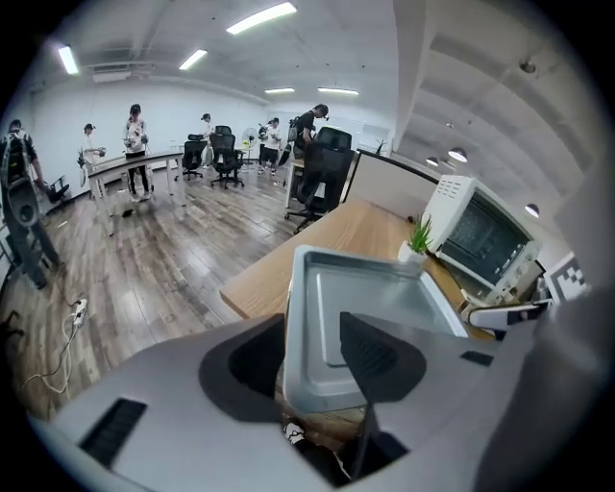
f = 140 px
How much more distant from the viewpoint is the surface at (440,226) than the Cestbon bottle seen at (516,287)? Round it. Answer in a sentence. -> The camera can't see the Cestbon bottle from here.
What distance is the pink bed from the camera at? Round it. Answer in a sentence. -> There isn't a pink bed in this view.
